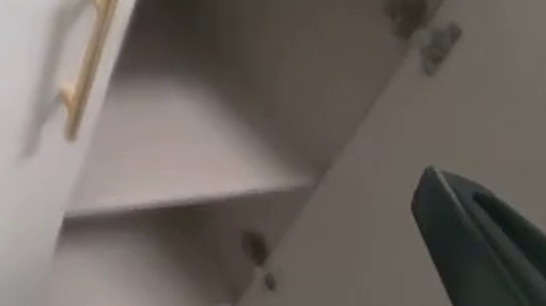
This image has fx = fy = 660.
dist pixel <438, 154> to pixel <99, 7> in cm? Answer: 44.2 cm.
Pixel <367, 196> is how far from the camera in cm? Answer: 85.0 cm.
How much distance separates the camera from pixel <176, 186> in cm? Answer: 75.5 cm.
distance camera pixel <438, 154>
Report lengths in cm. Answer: 77.6 cm.
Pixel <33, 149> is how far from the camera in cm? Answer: 53.9 cm.
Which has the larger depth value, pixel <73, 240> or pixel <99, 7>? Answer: Pixel <73, 240>.
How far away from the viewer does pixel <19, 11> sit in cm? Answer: 43.8 cm.
